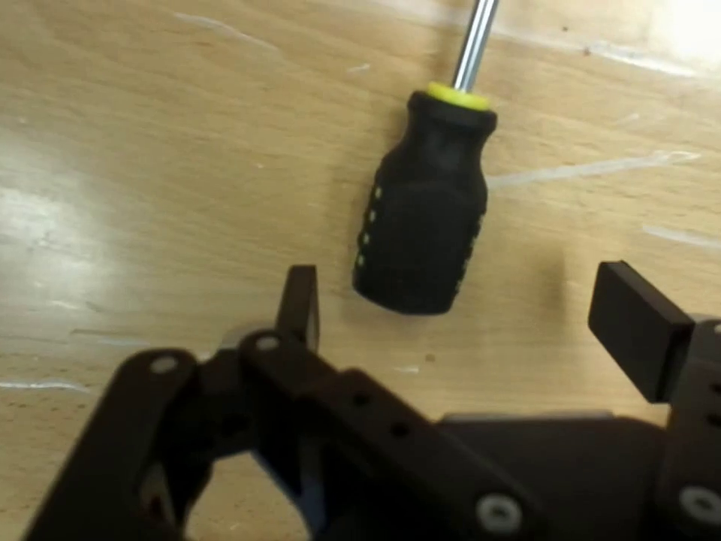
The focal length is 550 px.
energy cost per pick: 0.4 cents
Operator: Under 210 millimetres from the camera, pixel 405,291? Write 1 for yes and 0 for no.
Robot: 1
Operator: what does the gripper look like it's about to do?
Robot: it seems to be lining up to grab the screwdriver by its handle.
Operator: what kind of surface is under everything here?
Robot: it's a light wooden surface with some scratches and pale marks on it.
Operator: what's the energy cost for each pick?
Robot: 0.4 cents per pick
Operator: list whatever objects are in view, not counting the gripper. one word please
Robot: screwdriver
